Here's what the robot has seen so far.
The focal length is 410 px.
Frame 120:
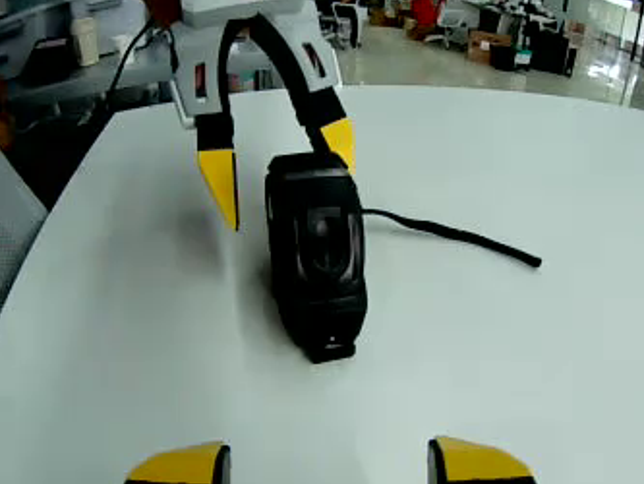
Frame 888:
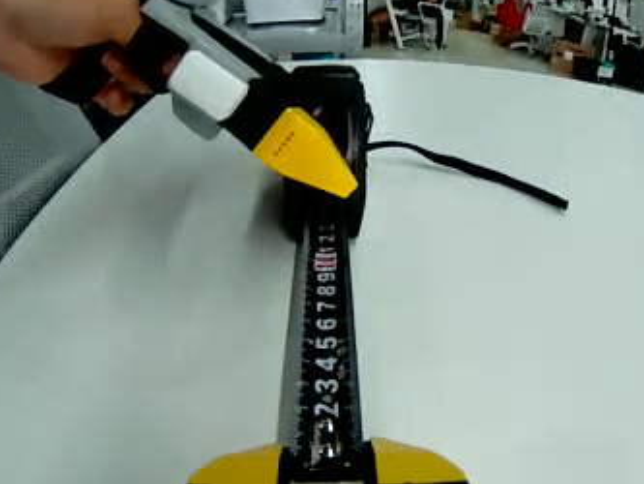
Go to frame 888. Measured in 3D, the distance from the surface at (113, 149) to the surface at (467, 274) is 13.0 inches.
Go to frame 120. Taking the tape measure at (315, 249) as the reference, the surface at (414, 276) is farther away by 2.9 inches.
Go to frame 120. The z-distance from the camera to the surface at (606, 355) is 8.2 inches.
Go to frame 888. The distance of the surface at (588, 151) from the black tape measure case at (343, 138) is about 11.2 inches.
